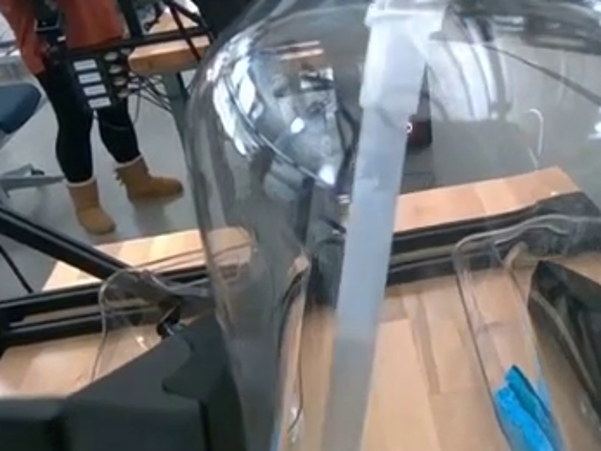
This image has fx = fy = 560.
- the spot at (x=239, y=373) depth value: 2.8 in
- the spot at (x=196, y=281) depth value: 27.9 in
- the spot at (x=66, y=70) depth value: 92.2 in
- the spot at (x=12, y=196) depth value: 123.6 in
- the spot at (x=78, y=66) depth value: 92.1 in
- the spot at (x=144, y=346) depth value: 26.4 in
